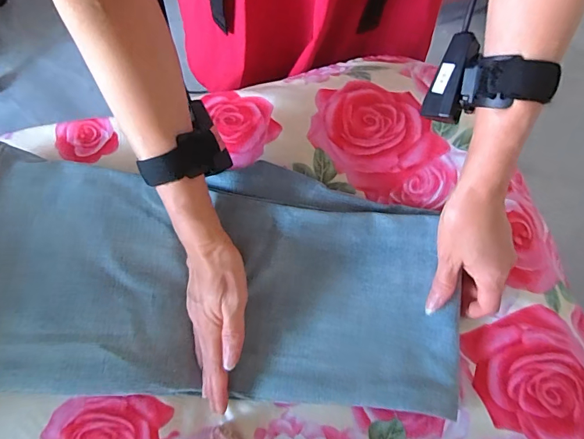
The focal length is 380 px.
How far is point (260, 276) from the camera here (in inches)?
14.62

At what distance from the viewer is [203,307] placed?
0.33 meters

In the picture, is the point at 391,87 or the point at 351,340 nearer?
the point at 351,340

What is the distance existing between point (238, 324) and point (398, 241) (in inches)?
6.82

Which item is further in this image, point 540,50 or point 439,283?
point 439,283

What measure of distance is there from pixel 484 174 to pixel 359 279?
0.15 metres

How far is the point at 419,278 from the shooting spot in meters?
0.37

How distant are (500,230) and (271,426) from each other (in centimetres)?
26.4

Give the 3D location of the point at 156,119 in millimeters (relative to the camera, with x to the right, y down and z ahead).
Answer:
(-103, -75, 285)

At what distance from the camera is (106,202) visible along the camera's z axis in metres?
0.38

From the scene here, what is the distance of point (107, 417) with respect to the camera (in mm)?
348

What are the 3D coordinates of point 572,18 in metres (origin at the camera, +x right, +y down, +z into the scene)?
(0.185, -0.133, 0.260)

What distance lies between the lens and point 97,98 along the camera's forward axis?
1072 mm

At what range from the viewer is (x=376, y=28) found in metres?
0.53

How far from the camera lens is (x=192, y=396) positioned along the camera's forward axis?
0.37 metres

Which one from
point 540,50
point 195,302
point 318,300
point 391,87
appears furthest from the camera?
point 391,87

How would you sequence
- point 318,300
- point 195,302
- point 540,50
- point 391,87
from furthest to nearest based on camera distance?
1. point 391,87
2. point 318,300
3. point 195,302
4. point 540,50

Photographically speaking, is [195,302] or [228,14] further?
[228,14]

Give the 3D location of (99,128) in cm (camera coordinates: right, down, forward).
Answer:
(-22.7, -10.7, 44.3)

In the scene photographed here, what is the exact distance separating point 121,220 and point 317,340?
226 millimetres

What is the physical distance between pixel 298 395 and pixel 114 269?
8.30 inches

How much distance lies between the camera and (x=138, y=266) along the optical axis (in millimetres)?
373

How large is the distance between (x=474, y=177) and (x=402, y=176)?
10.9 cm
